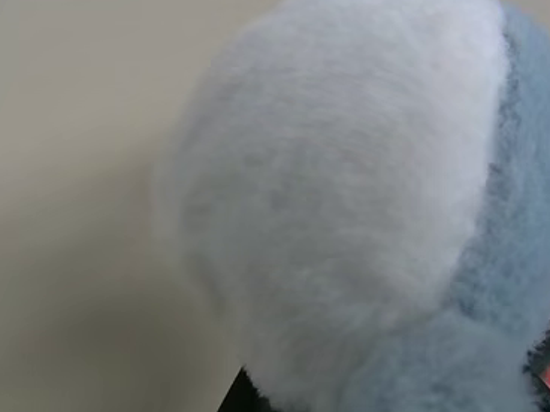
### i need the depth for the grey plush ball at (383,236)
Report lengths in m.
The camera is 0.068 m from the grey plush ball at (383,236).

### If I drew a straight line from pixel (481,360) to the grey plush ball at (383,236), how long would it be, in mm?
I'd say 18 mm.

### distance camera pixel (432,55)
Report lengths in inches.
It's 3.0 in away.

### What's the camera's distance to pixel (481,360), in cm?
It's 6.6 cm away.

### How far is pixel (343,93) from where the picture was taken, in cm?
7.6 cm, roughly.

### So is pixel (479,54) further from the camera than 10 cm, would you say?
No

